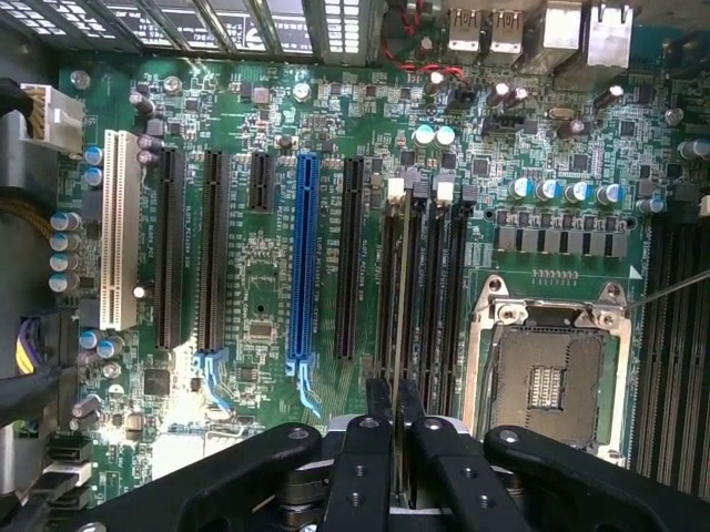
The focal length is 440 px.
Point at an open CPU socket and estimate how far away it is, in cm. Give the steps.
Pixel: (549, 378)
Endpoints: (467, 364), (626, 374)
Size in the image = sqrt((626 - 467)^2 + (374 - 364)^2) = 159 px
Physical size ≈ 7.6 cm
Distance from the camera = focal length * physical size / size in the image = 440 * 7.6 / 159 = 21.0 cm
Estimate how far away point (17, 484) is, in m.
0.195
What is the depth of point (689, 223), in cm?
18.9
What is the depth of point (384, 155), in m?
0.197
